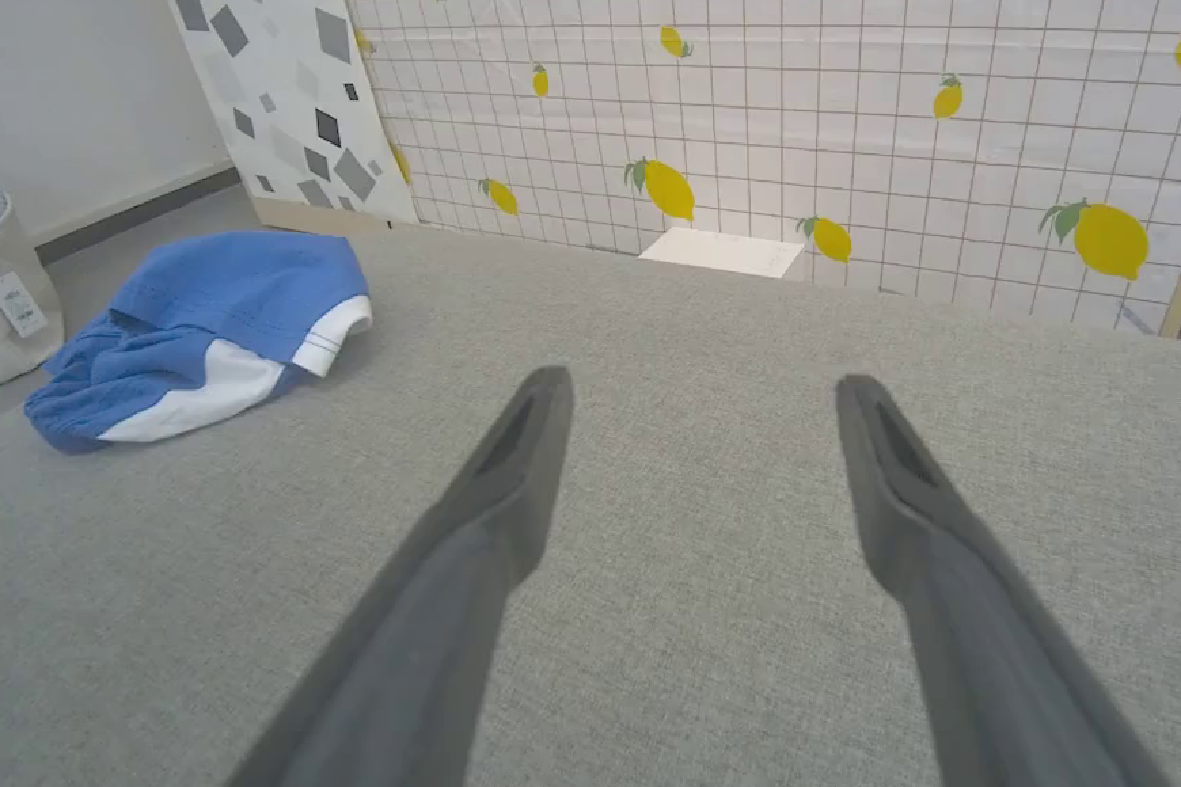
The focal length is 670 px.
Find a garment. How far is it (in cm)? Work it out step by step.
Location: (240, 304)
Endpoints: (27, 399), (358, 266)
Size in pixels = √((358 − 27)² + (399 − 266)²) = 357 px
Real size ≈ 18.9 cm
Distance from the camera = focal length × real size ÷ size in pixels = 670 × 18.9 ÷ 357 = 35.5 cm
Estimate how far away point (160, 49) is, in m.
1.67
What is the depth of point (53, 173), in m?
1.55
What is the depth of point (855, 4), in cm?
77.4
